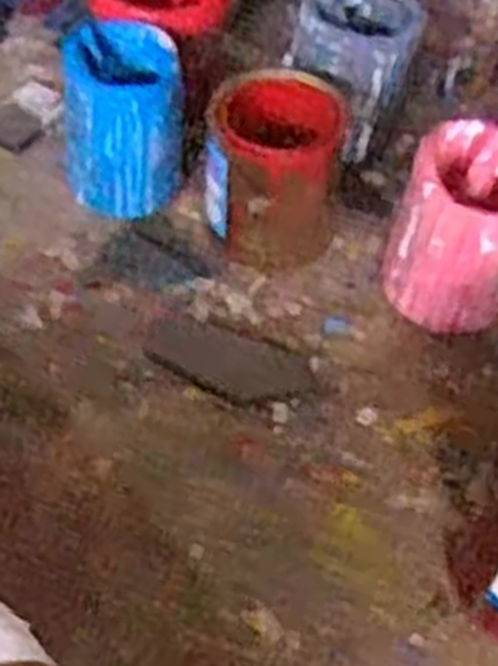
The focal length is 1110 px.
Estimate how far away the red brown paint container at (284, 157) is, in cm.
92.7
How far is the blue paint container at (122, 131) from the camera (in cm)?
95.9
